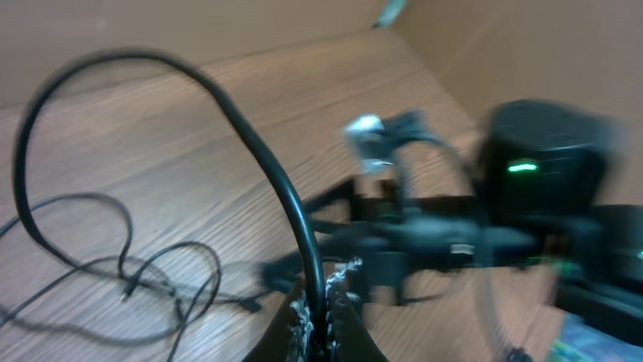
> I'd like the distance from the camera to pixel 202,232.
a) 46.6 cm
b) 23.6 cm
a)
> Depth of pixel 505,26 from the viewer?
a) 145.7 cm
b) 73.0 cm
b)
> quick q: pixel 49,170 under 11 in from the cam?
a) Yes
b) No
b)
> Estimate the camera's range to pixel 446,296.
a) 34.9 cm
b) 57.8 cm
b)
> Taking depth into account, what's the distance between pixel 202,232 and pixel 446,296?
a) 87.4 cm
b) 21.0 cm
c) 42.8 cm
c)
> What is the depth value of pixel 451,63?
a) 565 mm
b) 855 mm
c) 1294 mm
b)
